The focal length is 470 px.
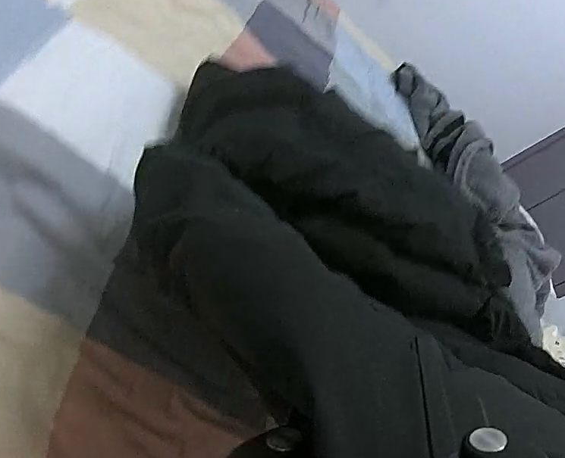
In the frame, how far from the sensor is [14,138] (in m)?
0.338

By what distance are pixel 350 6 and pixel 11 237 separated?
6.106 ft

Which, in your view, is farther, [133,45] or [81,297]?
[133,45]

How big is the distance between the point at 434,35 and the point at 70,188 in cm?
190.8

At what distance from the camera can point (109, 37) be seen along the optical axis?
46.8 cm

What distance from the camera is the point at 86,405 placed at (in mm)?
298

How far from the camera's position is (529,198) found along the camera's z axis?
2.026 metres

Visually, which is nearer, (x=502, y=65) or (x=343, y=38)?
(x=343, y=38)

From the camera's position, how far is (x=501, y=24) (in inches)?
68.72

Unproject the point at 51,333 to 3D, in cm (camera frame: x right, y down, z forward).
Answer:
(-17.2, 7.3, 30.5)

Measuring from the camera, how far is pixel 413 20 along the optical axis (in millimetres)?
1833

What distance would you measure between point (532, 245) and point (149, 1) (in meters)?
0.833

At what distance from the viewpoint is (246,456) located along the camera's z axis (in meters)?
0.080

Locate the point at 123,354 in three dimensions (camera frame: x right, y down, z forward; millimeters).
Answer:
(-113, 85, 303)

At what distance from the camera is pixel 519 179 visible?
7.018 feet

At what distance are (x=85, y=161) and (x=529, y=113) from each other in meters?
2.226

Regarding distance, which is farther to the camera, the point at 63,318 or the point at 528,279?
the point at 528,279

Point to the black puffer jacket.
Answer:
[328,247]
